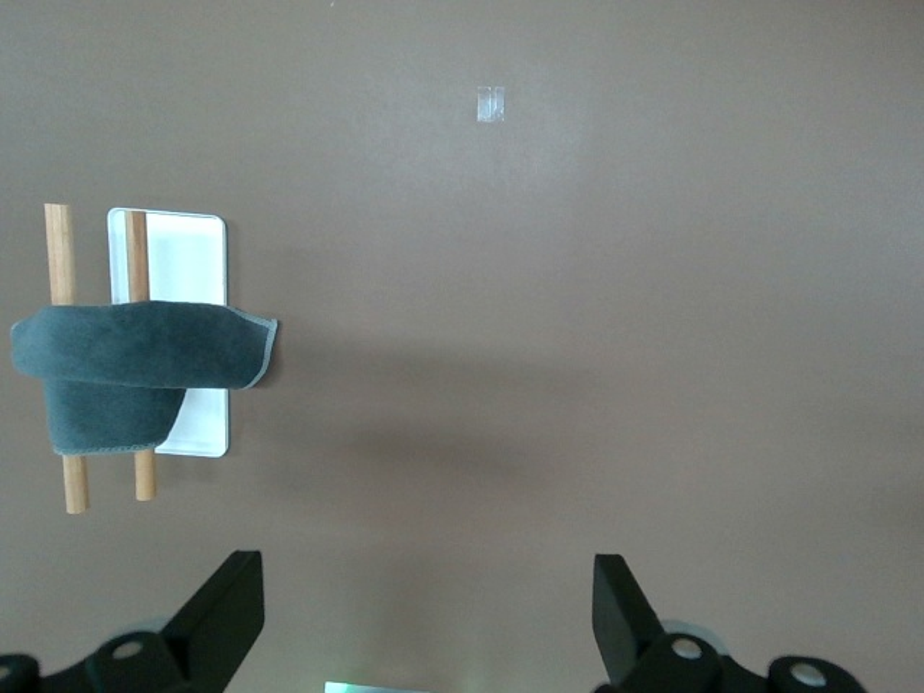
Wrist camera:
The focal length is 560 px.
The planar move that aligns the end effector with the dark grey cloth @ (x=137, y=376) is 243 mm left and 21 mm up.
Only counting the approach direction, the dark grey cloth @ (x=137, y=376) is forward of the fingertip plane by 266 mm.
